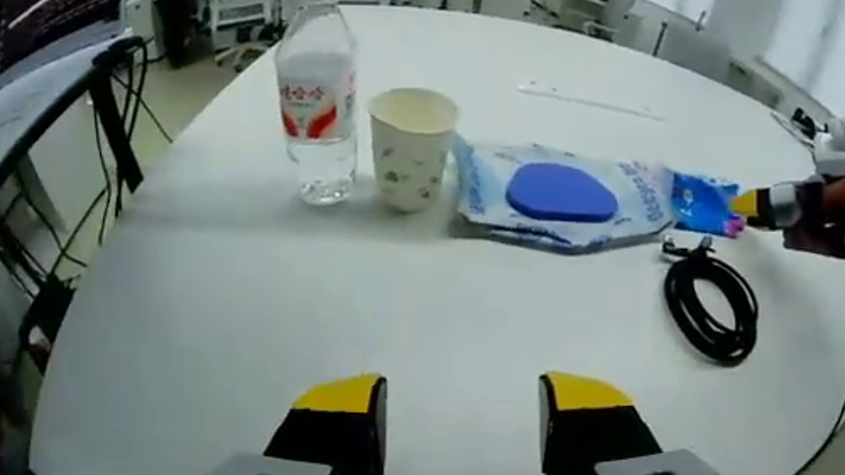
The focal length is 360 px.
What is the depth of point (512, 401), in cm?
18.7
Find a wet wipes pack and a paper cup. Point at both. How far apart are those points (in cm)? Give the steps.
Wet wipes pack: at (536, 196), depth ~ 30.9 cm
Paper cup: at (411, 159), depth ~ 24.3 cm
Difference across the image ~ 10.2 cm
Depth difference = 30.9 - 24.3 = 6.6 cm
Total distance = sqrt(difference across the image**2 + depth difference**2) = sqrt(10.2**2 + 6.6**2) = 12.1 cm
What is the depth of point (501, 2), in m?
2.69
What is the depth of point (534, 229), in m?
0.28
